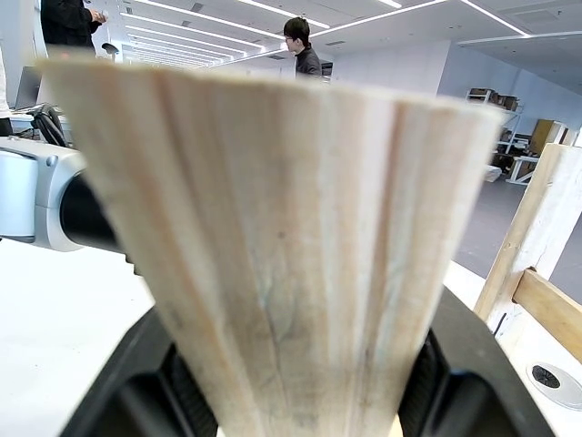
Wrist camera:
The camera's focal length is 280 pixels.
what's the real distance pixel (30, 178) to pixel (265, 391)
[A] 32.2 centimetres [B] 17.7 centimetres

B

Pixel (164, 254) or pixel (565, 367), which one's closer?
[A] pixel (565, 367) [B] pixel (164, 254)

B

What's the camera depth reading for pixel (305, 214)?
[A] 4.4 centimetres [B] 6.6 centimetres

A

Which is farther from the spot the photo was taken from, pixel (30, 178) or pixel (265, 391)?
[A] pixel (30, 178) [B] pixel (265, 391)

A

Camera-to-pixel (129, 145) range?
[A] 8.9 centimetres [B] 4.1 centimetres

B

In this image, is pixel (545, 365) over 10 centimetres away from the camera?
[A] No [B] Yes

B

